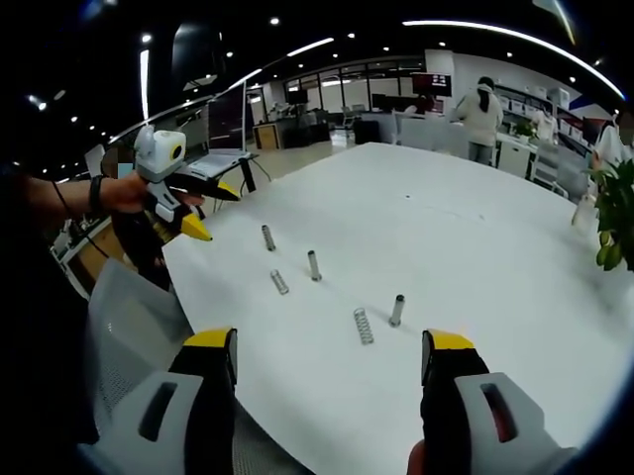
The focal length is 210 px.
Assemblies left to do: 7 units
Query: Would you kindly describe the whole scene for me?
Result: A white table in an office holds a few metal pins and coil springs. A hand on the left holds a gripper with yellow tips, and another gripper's jaws show at the bottom. Behind the table there are desks, screens and a person in a light top.
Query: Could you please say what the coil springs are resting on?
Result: On the white table
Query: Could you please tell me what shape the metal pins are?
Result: The metal pins are slim cylinders.
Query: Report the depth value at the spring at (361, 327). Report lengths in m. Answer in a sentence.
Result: The distance from the camera to the spring at (361, 327) comes out to 0.27m.
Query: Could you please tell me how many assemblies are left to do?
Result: There are 7 units left to do.
